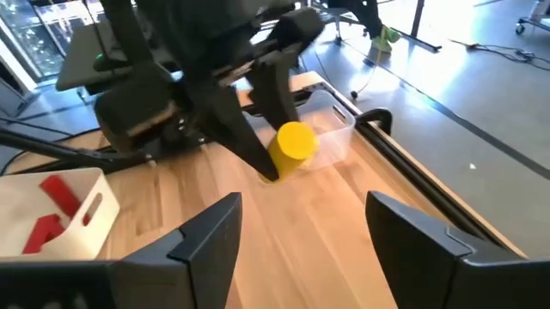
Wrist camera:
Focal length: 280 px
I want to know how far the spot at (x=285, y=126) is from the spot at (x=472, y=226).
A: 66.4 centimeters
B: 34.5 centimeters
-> B
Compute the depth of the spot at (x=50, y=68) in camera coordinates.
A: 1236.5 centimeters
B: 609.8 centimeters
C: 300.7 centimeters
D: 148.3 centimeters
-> C
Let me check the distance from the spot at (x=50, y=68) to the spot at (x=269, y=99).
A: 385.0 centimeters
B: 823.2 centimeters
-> A
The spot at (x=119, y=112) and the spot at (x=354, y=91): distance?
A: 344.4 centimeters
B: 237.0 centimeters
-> B
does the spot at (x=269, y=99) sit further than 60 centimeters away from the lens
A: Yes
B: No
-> B
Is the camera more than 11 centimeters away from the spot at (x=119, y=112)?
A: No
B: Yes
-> B
